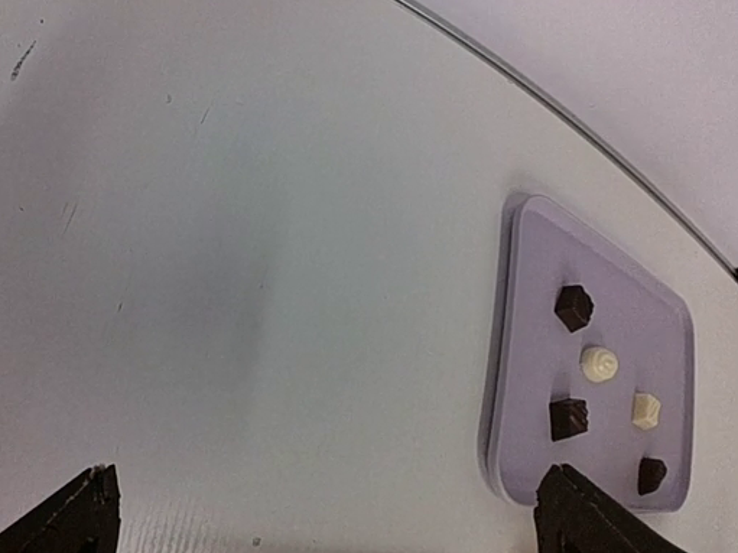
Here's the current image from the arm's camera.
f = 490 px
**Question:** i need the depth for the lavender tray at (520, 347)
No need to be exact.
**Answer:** 31 cm

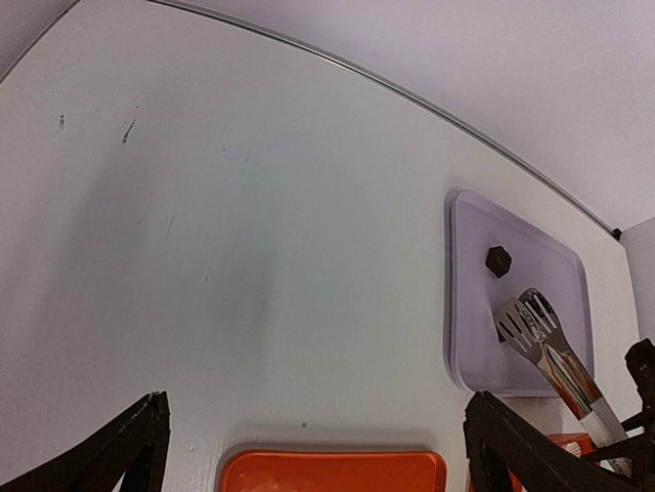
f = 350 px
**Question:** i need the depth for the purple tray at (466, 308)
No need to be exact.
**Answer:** 32 cm

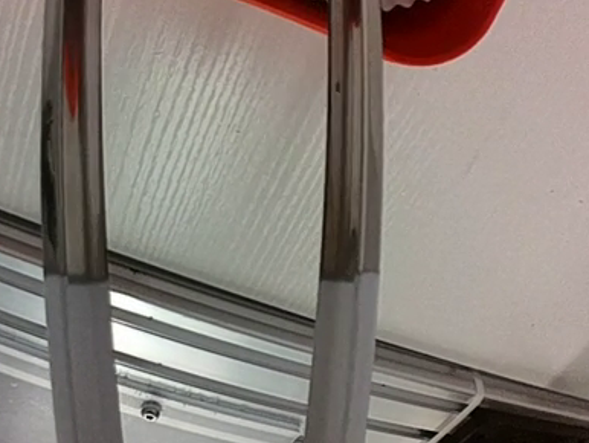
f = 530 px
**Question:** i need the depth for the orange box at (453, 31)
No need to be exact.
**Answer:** 13 cm

